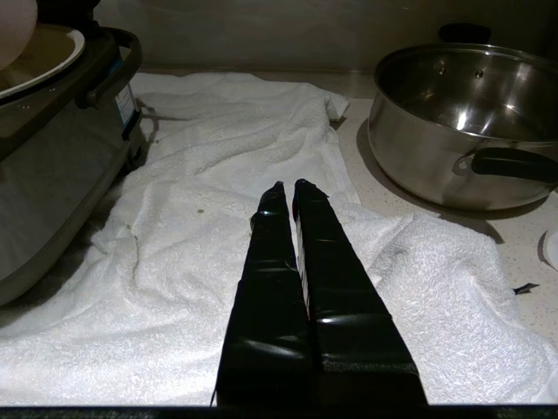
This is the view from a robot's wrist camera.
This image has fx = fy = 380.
Is it the case that the point at <3, 304> is closer to the camera than the point at <132, 31>?

Yes

is the point at <196, 56> behind the point at <359, 139> depth-wise

Yes

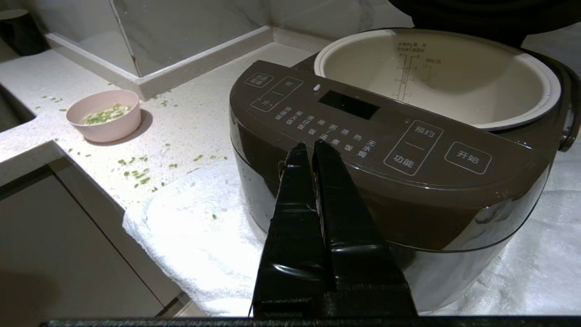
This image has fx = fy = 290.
Is it the case that the point at <507, 22> is closer to the camera than the point at <42, 105>?

Yes

is the point at <156, 74> behind the point at <214, 42> depth-wise

No

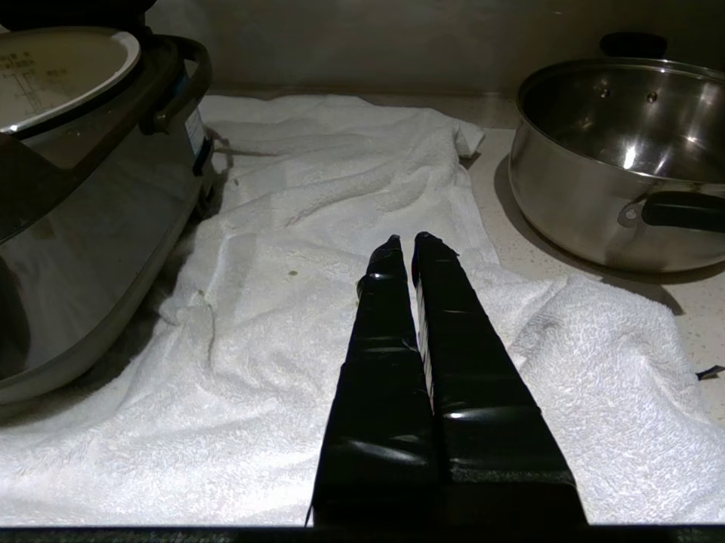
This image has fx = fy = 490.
Is it the case that the point at <624, 147> is closer to the camera than the point at <306, 421>?

No

is the point at <245, 473> behind the point at <264, 121> depth-wise

No

